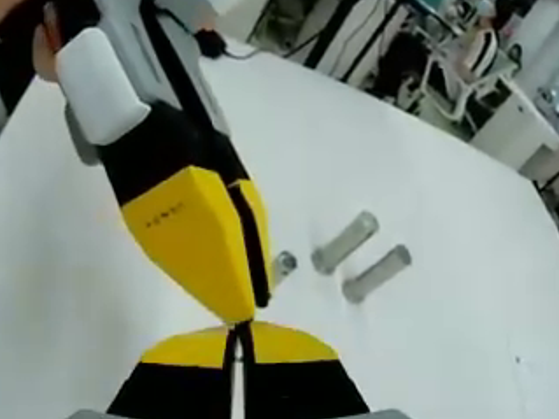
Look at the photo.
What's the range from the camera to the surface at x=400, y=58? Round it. The camera is 211 cm from the surface at x=400, y=58.
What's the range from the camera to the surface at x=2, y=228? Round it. The camera is 19 cm from the surface at x=2, y=228.
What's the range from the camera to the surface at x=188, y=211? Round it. The camera is 10 cm from the surface at x=188, y=211.
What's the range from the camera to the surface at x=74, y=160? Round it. The camera is 25 cm from the surface at x=74, y=160.
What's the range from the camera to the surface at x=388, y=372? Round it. The camera is 28 cm from the surface at x=388, y=372.
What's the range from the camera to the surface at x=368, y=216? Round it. The camera is 28 cm from the surface at x=368, y=216.
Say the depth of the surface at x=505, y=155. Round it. Somewhere near 298 cm.
